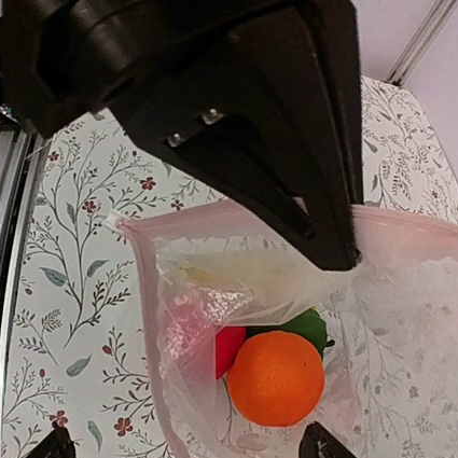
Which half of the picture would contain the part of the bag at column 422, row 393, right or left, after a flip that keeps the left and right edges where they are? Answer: right
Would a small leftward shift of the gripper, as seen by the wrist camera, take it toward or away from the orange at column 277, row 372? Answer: away from
